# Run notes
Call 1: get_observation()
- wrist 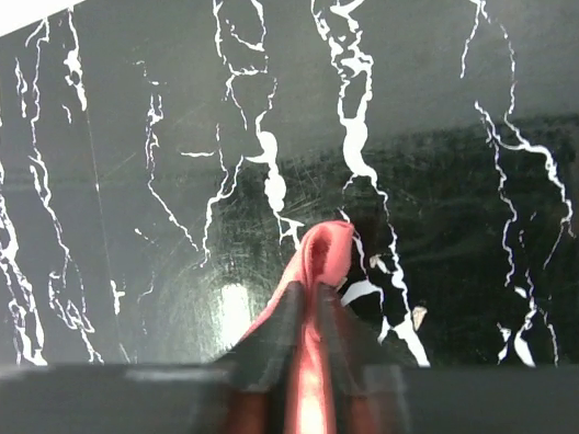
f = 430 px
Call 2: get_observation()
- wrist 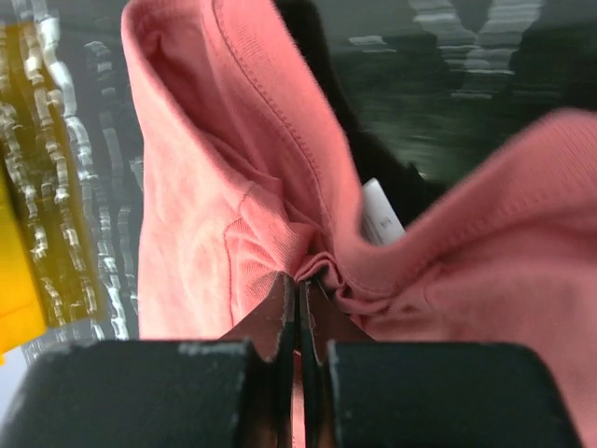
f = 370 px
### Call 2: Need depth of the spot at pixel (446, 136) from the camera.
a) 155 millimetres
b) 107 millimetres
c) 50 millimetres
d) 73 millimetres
b)

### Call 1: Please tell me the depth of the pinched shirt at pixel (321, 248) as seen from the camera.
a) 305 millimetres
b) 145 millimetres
b)

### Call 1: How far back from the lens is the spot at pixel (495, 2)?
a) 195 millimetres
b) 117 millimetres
b)

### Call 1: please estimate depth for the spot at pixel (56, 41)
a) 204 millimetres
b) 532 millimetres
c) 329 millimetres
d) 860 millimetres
a)

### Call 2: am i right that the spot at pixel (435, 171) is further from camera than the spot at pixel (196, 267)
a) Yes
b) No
b)

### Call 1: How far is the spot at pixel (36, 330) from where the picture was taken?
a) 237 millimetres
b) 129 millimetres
a)

